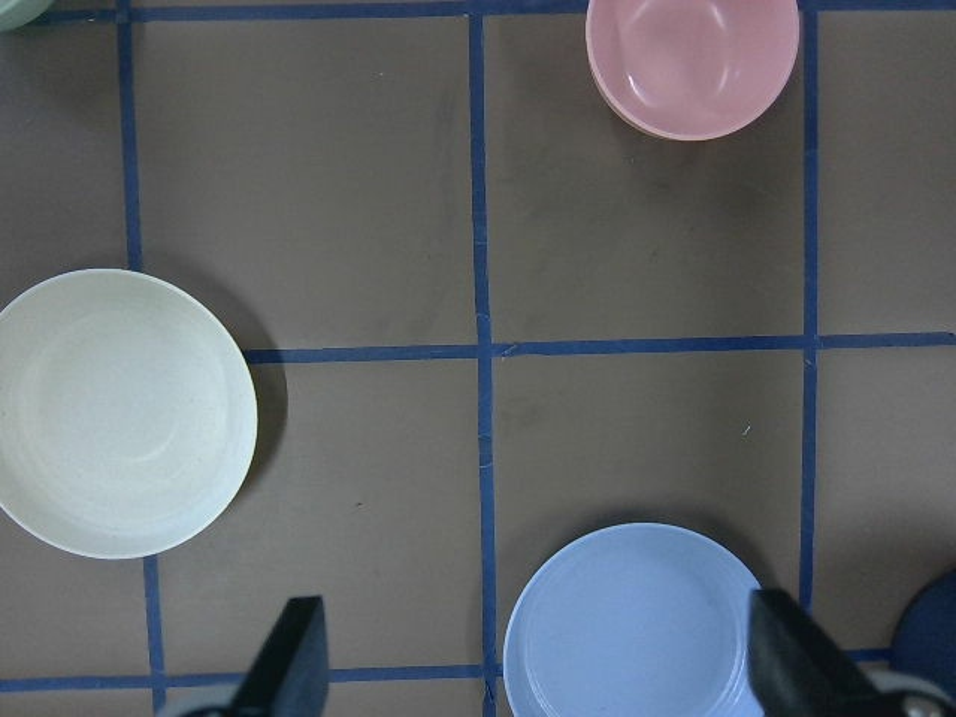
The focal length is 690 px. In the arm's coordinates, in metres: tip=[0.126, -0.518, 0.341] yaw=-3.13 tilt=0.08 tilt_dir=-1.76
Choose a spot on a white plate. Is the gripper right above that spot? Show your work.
White plate: at (120, 414)
Spot straight below the gripper: (492, 432)
Offset right in the picture: about -0.266 m
Offset up in the picture: about 0.017 m
Picture right, in the arm's axes = (cos(yaw), sin(yaw)) = (cos(-3.13), sin(-3.13)) = (-1.000, -0.012)
Picture up, in the arm's axes = (-sin(yaw), cos(yaw)) = (0.012, -1.000)
Move = offset right * picture right + offset up * picture up = -0.266 * (-1.000, -0.012) + 0.017 * (0.012, -1.000) = (0.266, -0.014) m
Target = tip + move = (0.126, -0.518) + (0.266, -0.014) = (0.392, -0.532) m
Distance to move = sqrt(0.266^2 + (-0.014)^2) = 0.266 m
Lined up (within 0.02 m)? 0.266 >= 0.02, so no
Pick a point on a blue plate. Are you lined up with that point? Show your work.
Blue plate: at (635, 628)
Spot straight below the gripper: (492, 432)
Offset right in the picture: about 0.105 m
Offset up in the picture: about -0.150 m
Picture right, in the arm's axes = (cos(yaw), sin(yaw)) = (cos(-3.13), sin(-3.13)) = (-1.000, -0.012)
Picture up, in the arm's axes = (-sin(yaw), cos(yaw)) = (0.012, -1.000)
Move = offset right * picture right + offset up * picture up = 0.105 * (-1.000, -0.012) + (-0.150) * (0.012, -1.000) = (-0.107, 0.149) m
Target = tip + move = (0.126, -0.518) + (-0.107, 0.149) = (0.019, -0.369) m
Distance to move = sqrt((-0.107)^2 + 0.149^2) = 0.183 m
Lined up (within 0.02 m)? 0.183 >= 0.02, so no
